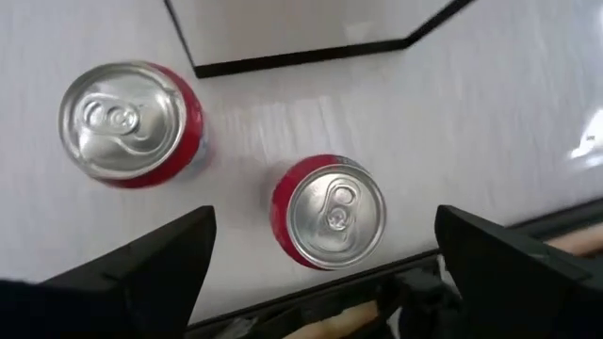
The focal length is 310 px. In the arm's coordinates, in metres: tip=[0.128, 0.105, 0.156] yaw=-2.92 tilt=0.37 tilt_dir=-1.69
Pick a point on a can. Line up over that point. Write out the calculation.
Can: at (327, 203)
Going straight down, the gripper lands at: (310, 206)
Gap right in the image ~ 0.009 m
Gap up in the image ~ 0.000 m
Image right, in the arm's axes = (cos(yaw), sin(yaw)) = (cos(-2.92), sin(-2.92)) = (-0.976, -0.220)
Image up, in the arm's axes = (-sin(yaw), cos(yaw)) = (0.220, -0.976)
Move = gap right * image right + gap up * image up = 0.009 * (-0.976, -0.220) + 0.000 * (0.220, -0.976) = (-0.009, -0.002) m
Goal = tip + move = (0.128, 0.105) + (-0.009, -0.002) = (0.119, 0.103) m
Length of the move = sqrt((-0.009)**2 + (-0.002)**2) = 0.009 m
Lined up to begin with (within 0.02 m)? 0.009 < 0.02, so yes
